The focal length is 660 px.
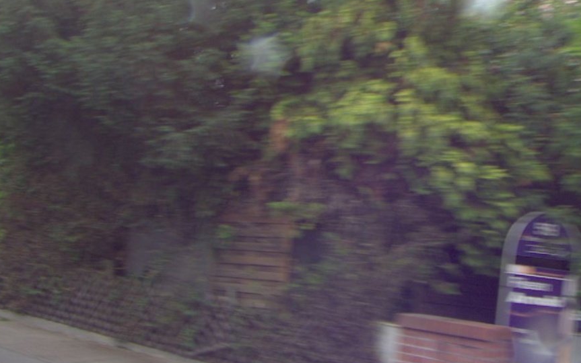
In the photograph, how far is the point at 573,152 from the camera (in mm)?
6804

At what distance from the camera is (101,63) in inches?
294

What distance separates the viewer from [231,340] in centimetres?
780

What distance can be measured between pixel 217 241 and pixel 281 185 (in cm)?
111

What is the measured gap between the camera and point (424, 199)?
23.1 feet

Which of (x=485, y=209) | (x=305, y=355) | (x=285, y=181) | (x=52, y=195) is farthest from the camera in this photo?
(x=52, y=195)

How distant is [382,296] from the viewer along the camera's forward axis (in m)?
6.57

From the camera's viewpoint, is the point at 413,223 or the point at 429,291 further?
the point at 429,291

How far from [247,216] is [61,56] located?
97.9 inches

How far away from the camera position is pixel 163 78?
744 centimetres

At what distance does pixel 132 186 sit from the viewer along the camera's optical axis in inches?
371

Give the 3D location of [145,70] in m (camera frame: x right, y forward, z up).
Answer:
(-1.45, 7.39, 1.07)

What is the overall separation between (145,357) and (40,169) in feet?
11.7

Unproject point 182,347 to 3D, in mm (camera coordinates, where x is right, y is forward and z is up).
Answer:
(-1297, 8201, -1956)

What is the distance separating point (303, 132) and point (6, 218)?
221 inches

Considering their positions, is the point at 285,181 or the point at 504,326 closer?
the point at 504,326

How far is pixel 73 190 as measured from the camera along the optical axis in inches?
399

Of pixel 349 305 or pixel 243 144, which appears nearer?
pixel 349 305

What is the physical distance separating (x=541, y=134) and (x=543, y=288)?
1653 millimetres

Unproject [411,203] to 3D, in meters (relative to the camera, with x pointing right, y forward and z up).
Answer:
(1.23, 6.72, -0.21)

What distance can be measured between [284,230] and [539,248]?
2.89 m

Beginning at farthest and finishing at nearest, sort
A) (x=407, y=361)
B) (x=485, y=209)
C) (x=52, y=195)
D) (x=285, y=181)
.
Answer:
(x=52, y=195) → (x=285, y=181) → (x=485, y=209) → (x=407, y=361)

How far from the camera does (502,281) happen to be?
26.1ft
